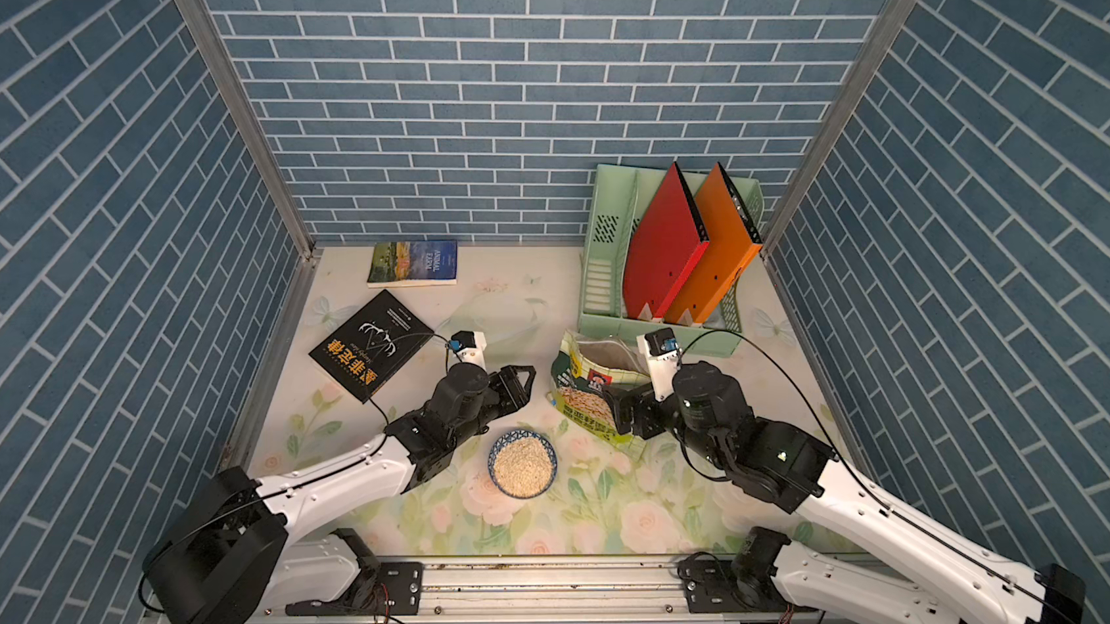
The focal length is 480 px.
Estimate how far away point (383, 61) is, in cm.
90.5
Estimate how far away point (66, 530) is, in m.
0.60
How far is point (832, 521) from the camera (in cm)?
48.5
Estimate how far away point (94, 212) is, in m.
0.64
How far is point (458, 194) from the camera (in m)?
1.15
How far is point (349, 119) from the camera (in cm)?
99.9
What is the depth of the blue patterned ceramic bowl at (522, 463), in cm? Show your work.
Actual span ≈ 11.7 cm
Edges: (488, 463), (556, 463)
Span in the image = 556 − 488 = 68 px
Depth = focal length × actual span ÷ span in the image = 480 × 11.7 ÷ 68 = 82.6 cm
